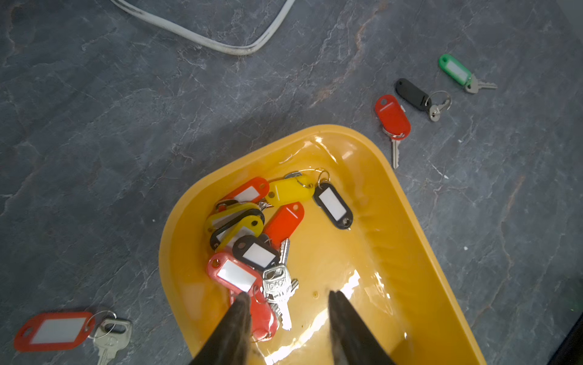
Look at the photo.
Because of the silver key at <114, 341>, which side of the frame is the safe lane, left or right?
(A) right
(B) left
A
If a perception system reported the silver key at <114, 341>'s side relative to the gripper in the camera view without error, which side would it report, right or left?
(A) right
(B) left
B
